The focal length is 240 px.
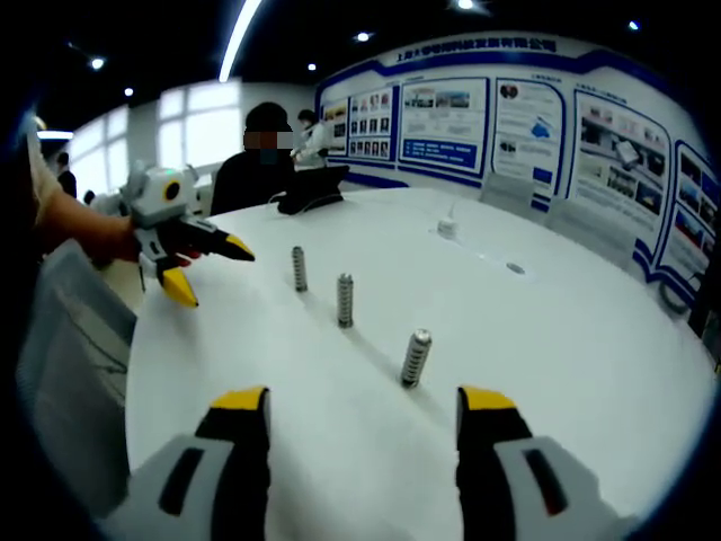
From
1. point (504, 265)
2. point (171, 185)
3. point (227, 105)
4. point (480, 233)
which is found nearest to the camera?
point (171, 185)

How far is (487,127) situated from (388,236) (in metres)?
2.075

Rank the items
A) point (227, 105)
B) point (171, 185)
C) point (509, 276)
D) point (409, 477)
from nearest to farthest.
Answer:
point (409, 477), point (171, 185), point (509, 276), point (227, 105)

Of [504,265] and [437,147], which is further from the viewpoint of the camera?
[437,147]

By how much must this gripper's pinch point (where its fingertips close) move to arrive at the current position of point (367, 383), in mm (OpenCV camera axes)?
(-1, 25, 57)

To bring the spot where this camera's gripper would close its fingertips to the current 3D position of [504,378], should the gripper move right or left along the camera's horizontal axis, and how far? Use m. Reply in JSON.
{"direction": "right", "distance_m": 0.128}

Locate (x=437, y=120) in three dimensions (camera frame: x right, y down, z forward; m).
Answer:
(0.785, -1.703, 2.041)

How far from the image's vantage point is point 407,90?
216.7 centimetres

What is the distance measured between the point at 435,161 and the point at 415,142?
0.385 m

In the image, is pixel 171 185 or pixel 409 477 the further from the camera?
pixel 171 185

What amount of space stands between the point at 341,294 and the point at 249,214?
21.41 inches

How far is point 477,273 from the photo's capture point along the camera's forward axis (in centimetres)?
35.7

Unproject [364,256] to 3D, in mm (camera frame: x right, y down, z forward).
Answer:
(0, -37, 392)

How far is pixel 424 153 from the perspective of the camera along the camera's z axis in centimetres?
236.8

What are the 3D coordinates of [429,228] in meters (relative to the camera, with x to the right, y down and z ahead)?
(0.156, -0.121, 0.544)

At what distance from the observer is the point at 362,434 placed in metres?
0.142

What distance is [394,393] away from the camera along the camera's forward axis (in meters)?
0.175

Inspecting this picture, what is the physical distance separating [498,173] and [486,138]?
36.0cm

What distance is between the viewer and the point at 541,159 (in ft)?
4.482

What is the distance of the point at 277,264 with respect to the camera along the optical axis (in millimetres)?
356

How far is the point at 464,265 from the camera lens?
0.378 metres

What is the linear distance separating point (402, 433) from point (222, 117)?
16.046 feet

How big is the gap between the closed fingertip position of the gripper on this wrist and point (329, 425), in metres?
0.058

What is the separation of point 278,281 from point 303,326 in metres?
0.104

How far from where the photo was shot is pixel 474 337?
0.232 m

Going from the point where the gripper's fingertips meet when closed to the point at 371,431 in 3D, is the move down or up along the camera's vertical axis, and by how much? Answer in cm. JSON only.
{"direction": "down", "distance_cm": 4.8}

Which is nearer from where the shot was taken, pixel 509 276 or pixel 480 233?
pixel 509 276
